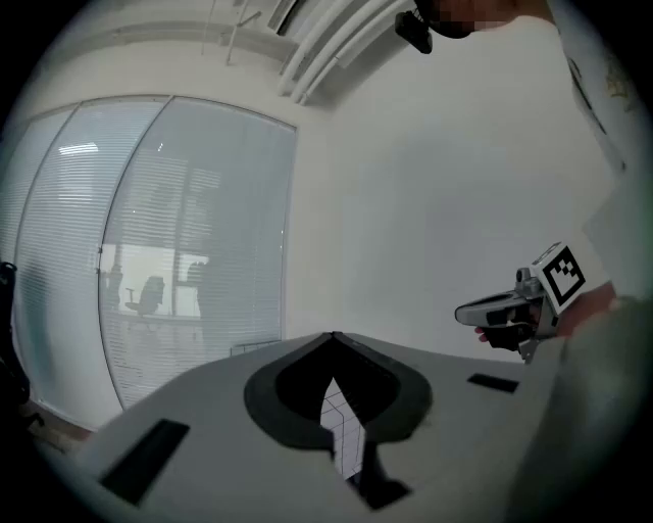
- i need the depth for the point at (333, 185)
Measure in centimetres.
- 111 centimetres.
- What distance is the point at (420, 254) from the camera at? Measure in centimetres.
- 55 centimetres from the camera.
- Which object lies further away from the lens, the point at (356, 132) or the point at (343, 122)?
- The point at (343, 122), it's more distant.
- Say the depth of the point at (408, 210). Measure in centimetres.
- It's roughly 60 centimetres from the lens.
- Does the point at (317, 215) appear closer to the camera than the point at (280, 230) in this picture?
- no
